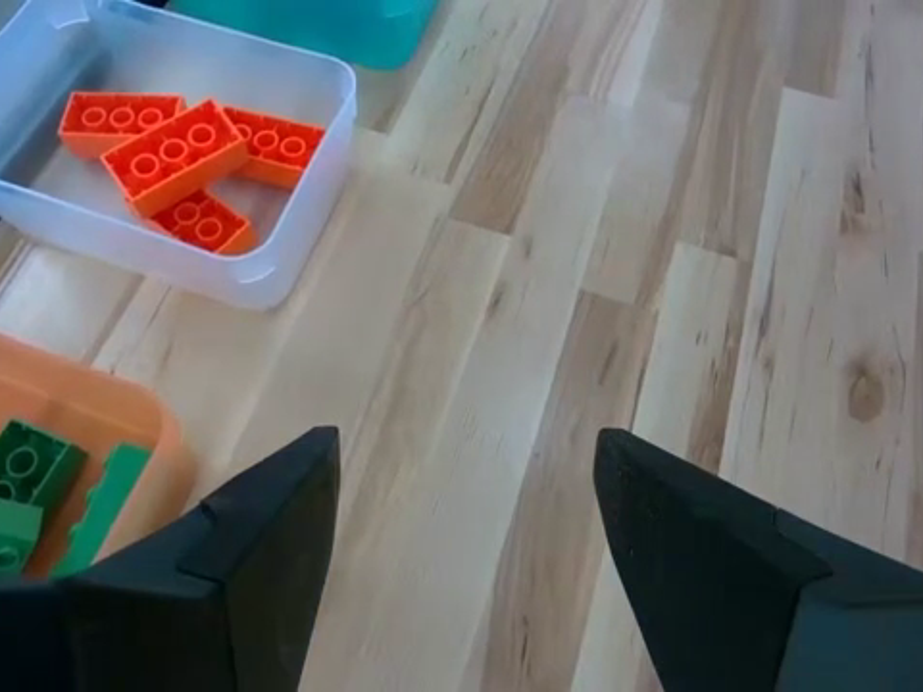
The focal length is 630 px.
Prompt: Laying a cloth over one half of the frame, left or right, which half leaves the red-orange block at (283, 141) uncovered?
Response: right

Prompt: With col = int(2 * x / width), which index would the red-orange block at (283, 141) get, column 0 or column 1?
Response: column 0

